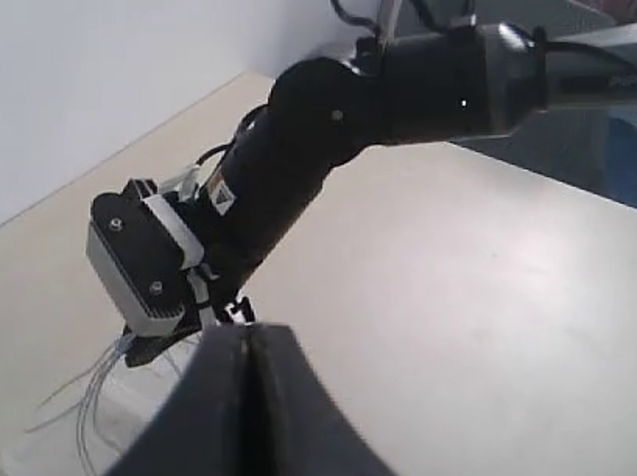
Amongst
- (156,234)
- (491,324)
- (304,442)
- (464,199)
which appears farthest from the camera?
(464,199)

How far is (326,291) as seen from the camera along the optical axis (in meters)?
0.718

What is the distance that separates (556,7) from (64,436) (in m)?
0.843

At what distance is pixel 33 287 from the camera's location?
25.91 inches

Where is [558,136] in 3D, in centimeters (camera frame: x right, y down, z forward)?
(36.4, -15.8, 120.7)

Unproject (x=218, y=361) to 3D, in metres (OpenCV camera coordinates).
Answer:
(-0.013, 0.016, 0.102)

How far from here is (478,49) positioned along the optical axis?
369 mm

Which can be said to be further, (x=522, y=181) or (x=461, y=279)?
(x=522, y=181)

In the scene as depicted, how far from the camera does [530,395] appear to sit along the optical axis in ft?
2.161

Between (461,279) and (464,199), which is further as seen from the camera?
(464,199)

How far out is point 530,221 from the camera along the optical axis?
34.25 inches

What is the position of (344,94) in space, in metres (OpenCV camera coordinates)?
(0.013, -0.071, 0.377)

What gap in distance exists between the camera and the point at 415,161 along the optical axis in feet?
3.075

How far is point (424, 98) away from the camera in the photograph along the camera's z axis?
14.89 inches

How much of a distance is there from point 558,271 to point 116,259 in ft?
1.716

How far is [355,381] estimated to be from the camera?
0.635 metres

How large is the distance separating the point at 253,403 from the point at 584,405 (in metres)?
0.616

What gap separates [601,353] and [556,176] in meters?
0.573

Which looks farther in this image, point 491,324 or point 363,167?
point 363,167

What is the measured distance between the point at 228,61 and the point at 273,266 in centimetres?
37.3

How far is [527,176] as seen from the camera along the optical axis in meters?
0.947

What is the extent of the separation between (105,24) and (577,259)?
53.5cm

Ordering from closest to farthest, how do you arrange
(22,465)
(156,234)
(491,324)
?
1. (156,234)
2. (22,465)
3. (491,324)
